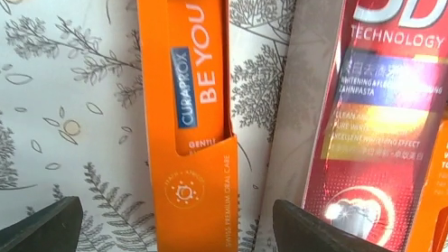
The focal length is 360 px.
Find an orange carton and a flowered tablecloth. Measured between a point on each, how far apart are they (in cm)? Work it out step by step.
Orange carton: pixel (188, 126), depth: about 14.5 cm
Flowered tablecloth: pixel (5, 80), depth: about 16.0 cm
Offset across the image: about 8.6 cm
Depth offset = 16.0 - 14.5 = 1.5 cm
Total distance = sqrt(offset across the image^2 + depth offset^2) = sqrt(8.6^2 + 1.5^2) = 8.7 cm
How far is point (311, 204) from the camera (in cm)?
14.8
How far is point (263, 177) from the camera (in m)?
0.187
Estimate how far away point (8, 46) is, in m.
0.157
